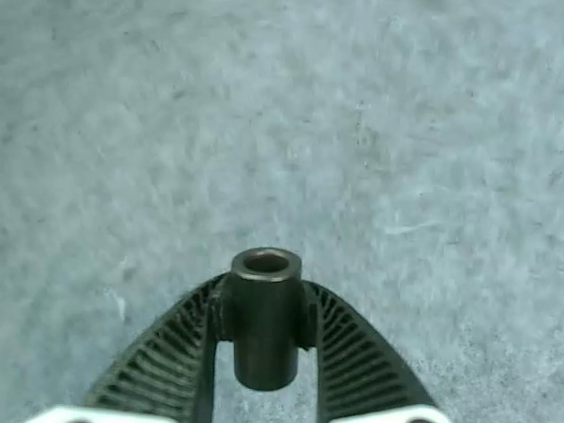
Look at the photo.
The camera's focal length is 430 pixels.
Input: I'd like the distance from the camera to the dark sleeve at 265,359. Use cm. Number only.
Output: 11.8
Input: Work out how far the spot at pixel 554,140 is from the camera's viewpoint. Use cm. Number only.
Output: 19.2
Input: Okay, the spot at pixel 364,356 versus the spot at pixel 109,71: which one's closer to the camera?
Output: spot at pixel 364,356
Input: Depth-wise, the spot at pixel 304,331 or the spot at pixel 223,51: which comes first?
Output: spot at pixel 304,331
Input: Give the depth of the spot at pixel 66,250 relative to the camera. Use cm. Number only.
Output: 21.8
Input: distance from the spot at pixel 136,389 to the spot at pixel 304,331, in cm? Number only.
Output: 4.9
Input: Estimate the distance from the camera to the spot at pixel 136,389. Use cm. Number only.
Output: 8.2
